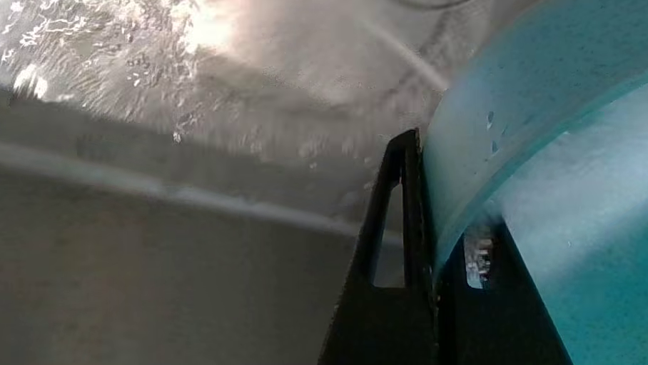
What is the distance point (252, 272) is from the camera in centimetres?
34.9

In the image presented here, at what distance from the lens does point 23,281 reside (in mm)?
264

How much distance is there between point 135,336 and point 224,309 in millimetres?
58

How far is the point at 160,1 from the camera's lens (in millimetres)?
272

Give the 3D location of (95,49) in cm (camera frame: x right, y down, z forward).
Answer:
(-12.9, -7.6, 27.8)

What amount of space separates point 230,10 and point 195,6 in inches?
0.76

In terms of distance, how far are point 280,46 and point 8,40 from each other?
146 mm

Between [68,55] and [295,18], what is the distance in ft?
0.430

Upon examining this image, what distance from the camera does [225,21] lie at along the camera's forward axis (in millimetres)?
287

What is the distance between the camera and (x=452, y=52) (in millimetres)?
344

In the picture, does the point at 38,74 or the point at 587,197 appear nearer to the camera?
the point at 587,197

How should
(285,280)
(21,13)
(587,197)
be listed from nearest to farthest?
(587,197) → (21,13) → (285,280)

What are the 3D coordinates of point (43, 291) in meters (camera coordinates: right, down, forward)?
(-0.149, 0.058, 0.267)

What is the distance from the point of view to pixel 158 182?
13.17 inches

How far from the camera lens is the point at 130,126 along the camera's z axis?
0.307 m

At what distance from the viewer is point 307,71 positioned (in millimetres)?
322

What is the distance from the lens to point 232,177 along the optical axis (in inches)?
13.89

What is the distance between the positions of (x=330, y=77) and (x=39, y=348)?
228 mm

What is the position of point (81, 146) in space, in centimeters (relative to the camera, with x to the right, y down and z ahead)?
(-14.9, -2.2, 30.5)

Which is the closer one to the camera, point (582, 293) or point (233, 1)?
point (582, 293)

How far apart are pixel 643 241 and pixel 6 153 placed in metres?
0.328

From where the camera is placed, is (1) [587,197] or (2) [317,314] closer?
(1) [587,197]

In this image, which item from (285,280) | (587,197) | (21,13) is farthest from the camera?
(285,280)
